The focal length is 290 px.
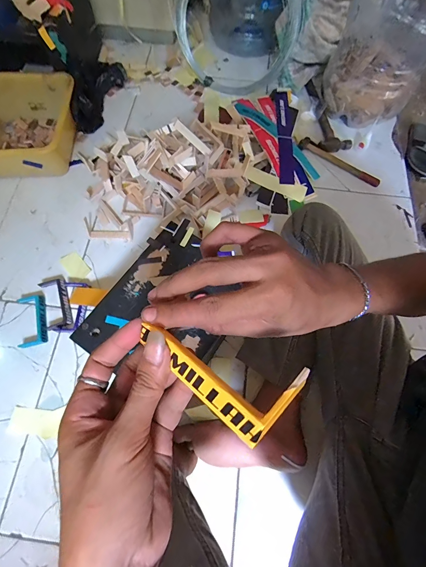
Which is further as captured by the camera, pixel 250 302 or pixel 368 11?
pixel 368 11

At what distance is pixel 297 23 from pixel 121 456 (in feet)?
3.072

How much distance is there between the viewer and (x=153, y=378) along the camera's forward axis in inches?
7.55

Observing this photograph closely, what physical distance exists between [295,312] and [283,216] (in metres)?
0.563

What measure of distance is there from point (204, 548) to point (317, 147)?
0.856 metres

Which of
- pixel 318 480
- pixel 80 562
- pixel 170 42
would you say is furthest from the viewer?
pixel 170 42

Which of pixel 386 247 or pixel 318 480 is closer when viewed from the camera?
pixel 318 480

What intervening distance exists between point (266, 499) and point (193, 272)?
0.538m

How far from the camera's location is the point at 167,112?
2.659 ft

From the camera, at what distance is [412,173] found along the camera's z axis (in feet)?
2.920

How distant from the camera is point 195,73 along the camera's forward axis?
2.754 feet

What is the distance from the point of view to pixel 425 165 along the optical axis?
876 millimetres

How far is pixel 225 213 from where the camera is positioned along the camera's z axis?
718 millimetres

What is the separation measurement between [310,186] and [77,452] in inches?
29.42

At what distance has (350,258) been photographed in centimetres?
52.6

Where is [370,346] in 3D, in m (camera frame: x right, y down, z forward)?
(0.245, 0.097, 0.454)

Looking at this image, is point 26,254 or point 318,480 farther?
point 26,254

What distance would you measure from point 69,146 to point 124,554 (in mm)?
829

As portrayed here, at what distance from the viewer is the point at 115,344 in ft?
0.697

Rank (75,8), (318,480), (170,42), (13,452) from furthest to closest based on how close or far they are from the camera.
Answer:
(170,42) → (75,8) → (13,452) → (318,480)

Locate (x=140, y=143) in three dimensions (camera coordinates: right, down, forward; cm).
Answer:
(-16.4, -32.0, 66.3)

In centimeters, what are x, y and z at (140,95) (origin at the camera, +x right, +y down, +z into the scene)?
(-20.9, -55.0, 84.0)

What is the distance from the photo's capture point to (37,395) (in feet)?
1.930
